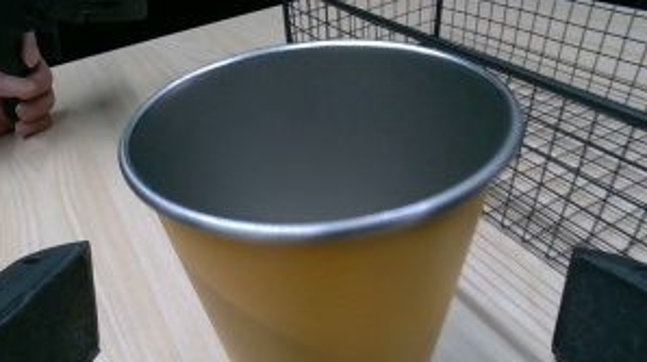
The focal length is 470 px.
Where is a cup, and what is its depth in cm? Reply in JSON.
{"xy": [328, 278], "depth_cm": 8.3}
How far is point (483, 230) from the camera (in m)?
0.230
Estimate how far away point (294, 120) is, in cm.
14.7
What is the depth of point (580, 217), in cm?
22.7
